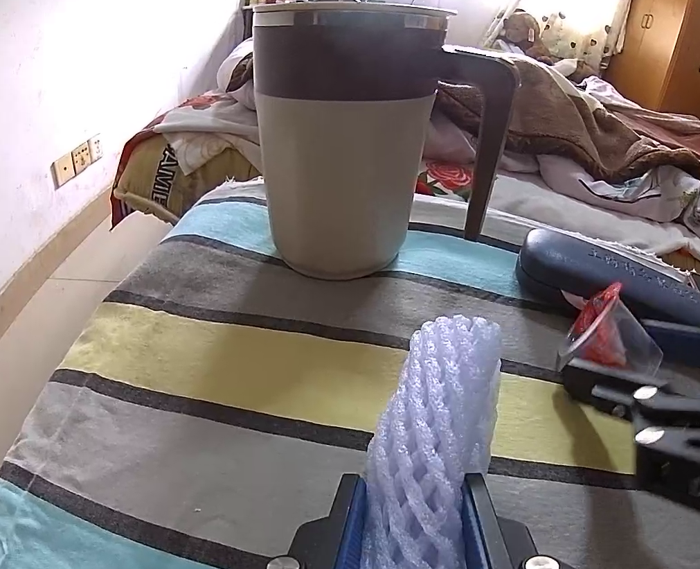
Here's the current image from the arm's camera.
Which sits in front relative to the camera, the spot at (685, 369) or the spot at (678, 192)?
The spot at (685, 369).
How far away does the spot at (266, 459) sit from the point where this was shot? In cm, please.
13.4 centimetres.
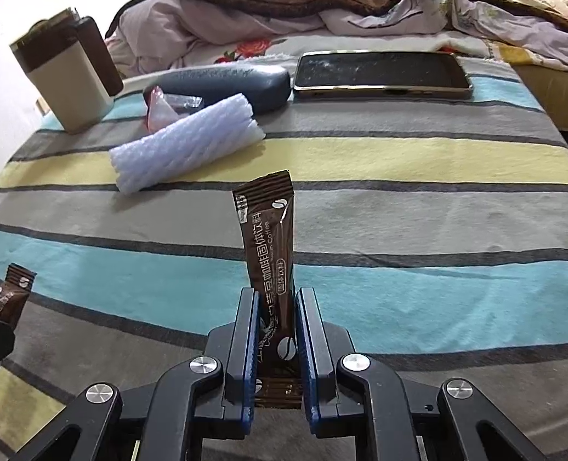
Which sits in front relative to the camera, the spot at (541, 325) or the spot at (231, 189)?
The spot at (541, 325).
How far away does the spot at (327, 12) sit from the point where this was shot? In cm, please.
64.0 centimetres.
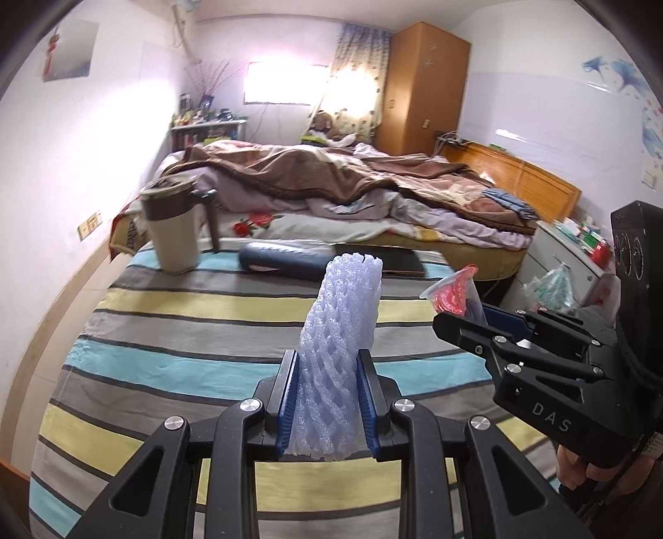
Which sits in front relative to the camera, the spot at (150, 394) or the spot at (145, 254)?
The spot at (150, 394).
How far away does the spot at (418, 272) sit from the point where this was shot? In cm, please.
40.4 centimetres.
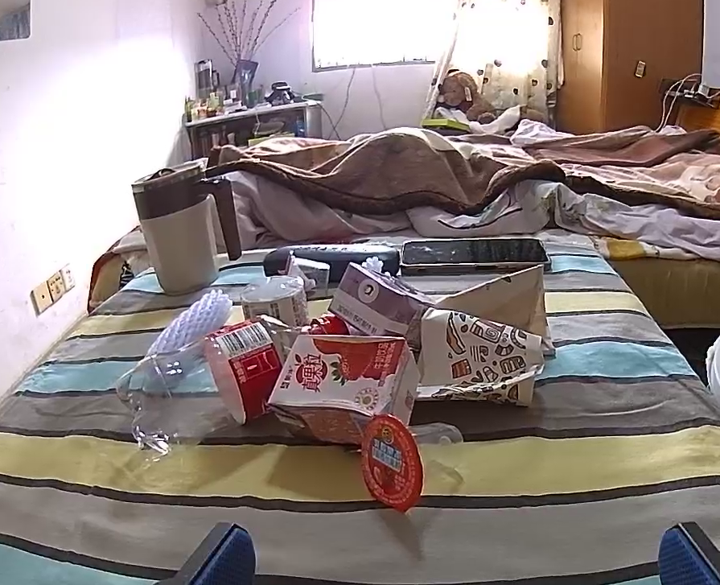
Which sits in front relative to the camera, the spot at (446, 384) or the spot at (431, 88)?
The spot at (446, 384).
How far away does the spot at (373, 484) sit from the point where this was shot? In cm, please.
23.5 centimetres.
